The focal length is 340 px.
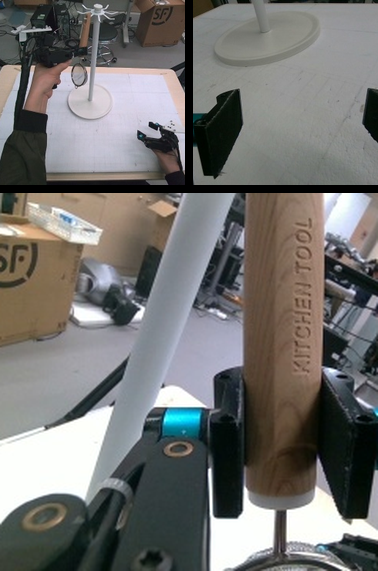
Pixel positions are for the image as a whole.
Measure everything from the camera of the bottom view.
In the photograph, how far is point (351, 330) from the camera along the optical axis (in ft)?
10.25

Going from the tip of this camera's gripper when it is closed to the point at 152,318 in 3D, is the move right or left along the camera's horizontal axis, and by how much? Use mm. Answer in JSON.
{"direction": "left", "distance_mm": 45}

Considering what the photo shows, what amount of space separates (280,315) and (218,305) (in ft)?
12.16

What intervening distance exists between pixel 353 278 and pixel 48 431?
2.946 ft

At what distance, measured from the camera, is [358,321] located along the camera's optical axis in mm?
3111

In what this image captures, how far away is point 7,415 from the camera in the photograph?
143.1cm

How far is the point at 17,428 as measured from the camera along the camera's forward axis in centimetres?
140.1

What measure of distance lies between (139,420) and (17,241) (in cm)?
164.5

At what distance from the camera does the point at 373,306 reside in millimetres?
3093

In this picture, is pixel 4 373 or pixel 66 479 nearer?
pixel 66 479

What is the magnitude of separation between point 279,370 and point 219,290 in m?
4.07

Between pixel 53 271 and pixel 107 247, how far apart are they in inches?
50.81

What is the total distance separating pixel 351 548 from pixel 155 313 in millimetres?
413

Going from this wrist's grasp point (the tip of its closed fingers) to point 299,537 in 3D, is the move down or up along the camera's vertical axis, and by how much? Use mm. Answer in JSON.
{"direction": "down", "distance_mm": 236}

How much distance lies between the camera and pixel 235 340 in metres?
3.13

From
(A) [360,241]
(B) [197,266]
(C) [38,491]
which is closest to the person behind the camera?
(B) [197,266]

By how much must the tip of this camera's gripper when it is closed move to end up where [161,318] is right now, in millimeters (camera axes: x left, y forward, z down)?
(41, 47, -36)

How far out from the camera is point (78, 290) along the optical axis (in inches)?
92.84

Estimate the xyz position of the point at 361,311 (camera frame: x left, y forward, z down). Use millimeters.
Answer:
(-1689, 3124, -692)

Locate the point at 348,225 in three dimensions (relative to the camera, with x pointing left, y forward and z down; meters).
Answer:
(-2.223, 4.455, -2.198)

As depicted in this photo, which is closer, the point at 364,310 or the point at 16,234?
the point at 16,234

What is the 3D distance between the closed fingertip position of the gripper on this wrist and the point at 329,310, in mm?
5165

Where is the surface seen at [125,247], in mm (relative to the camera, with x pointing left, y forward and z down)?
(533, 3083, -1165)

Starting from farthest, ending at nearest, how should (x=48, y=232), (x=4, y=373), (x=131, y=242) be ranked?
(x=131, y=242) → (x=48, y=232) → (x=4, y=373)

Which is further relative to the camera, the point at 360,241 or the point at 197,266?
the point at 360,241

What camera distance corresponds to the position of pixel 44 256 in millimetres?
1705

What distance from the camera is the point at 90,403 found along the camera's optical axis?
4.913 feet
